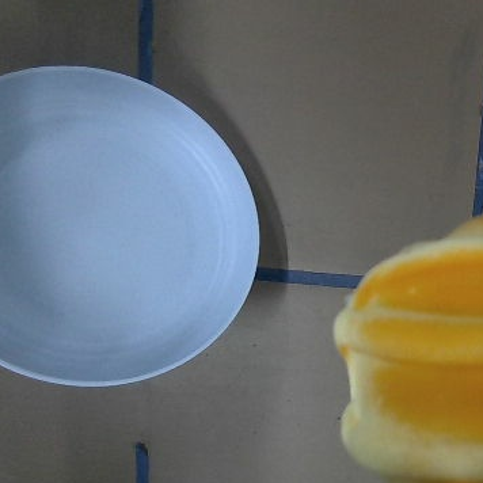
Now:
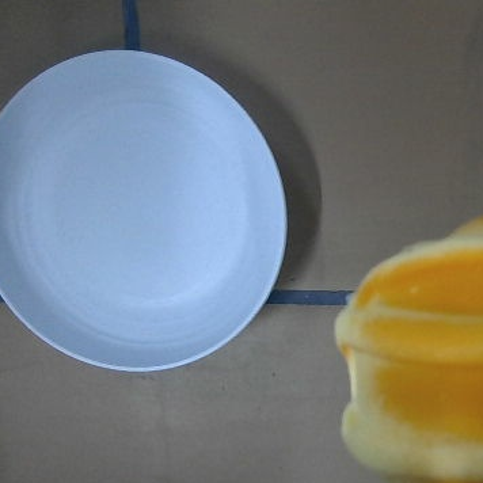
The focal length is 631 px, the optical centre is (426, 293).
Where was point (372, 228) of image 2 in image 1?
[355, 216]
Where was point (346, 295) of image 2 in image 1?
[327, 276]
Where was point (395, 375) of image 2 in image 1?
moved
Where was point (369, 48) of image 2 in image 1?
[364, 50]
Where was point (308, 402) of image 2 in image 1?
[284, 373]
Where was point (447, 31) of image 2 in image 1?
[436, 41]
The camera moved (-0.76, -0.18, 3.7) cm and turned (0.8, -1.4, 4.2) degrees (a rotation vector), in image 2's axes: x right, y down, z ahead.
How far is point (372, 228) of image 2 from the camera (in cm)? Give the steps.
In image 1: (355, 216)
Lens distortion: small
Without the rotation = (355, 216) rotated by (-0.8, 1.4, -4.2) degrees = (366, 230)
Parallax in x = 366 - 372 = -6 px, too small to triangulate
Estimated depth ~ 42.4 cm
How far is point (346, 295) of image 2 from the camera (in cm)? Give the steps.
In image 1: (327, 276)
Lens distortion: small
Without the rotation = (327, 276) rotated by (-0.8, 1.4, -4.2) degrees = (342, 292)
Parallax in x = 342 - 346 = -4 px, too small to triangulate
Estimated depth ~ 43.3 cm
